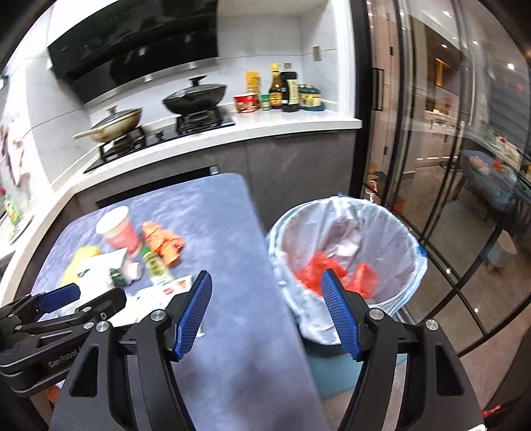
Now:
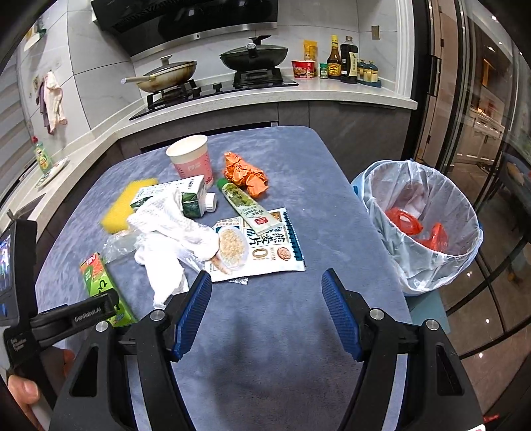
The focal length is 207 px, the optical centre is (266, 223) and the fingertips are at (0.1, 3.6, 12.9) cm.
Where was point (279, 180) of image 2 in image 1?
[194, 243]
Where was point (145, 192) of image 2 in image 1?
[85, 264]
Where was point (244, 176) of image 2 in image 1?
[160, 246]
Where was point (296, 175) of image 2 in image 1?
[210, 236]
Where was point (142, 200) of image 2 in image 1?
[84, 272]
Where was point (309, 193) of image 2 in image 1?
[217, 255]
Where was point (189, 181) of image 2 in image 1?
[117, 254]
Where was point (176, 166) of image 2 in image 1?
[107, 240]
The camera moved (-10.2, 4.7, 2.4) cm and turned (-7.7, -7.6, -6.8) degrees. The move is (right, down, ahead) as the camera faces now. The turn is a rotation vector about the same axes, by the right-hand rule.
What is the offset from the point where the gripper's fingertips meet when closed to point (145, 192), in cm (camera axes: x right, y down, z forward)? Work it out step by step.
In image 1: (85, 264)
Lens distortion: too large to triangulate
Depth by eye ≈ 28.1 cm
Right of the camera ≈ -19.0 cm
Down from the camera ≈ -4.8 cm
From the fingertips = (right, down, depth) - fingertips = (-19.0, -4.8, 28.1) - (0.1, 3.6, 12.9) = (-19.1, -8.4, 15.2) cm
Between the fingers? no
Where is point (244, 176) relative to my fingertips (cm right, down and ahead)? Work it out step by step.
In image 1: (160, 246)
Lens distortion: too large to triangulate
Depth by eye ≈ 30.4 cm
Right of the camera = (x - centre x) × depth / focal length = (244 - 266) × 30.4 / 207 = -3.2 cm
Down from the camera = (y - centre y) × depth / focal length = (176 - 223) × 30.4 / 207 = -6.9 cm
From the fingertips = (right, down, depth) - fingertips = (-3.2, -6.9, 30.4) - (0.1, 3.6, 12.9) = (-3.3, -10.5, 17.5) cm
Between the fingers? no
